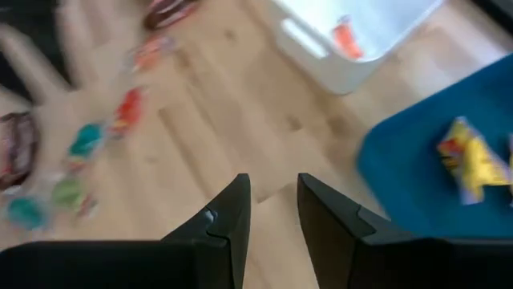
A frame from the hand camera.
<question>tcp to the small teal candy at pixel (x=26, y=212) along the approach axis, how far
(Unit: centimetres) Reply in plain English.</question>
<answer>I'd say 13.5 cm.</answer>
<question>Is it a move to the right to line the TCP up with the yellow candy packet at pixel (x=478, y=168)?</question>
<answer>yep</answer>
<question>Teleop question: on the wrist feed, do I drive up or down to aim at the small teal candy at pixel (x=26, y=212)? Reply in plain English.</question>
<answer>Down in the wrist-cam view.</answer>
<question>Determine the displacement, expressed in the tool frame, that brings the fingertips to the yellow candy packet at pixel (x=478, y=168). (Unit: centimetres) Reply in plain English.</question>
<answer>Move 19.5 cm to the right, 5.1 cm down and 12.1 cm forward.</answer>
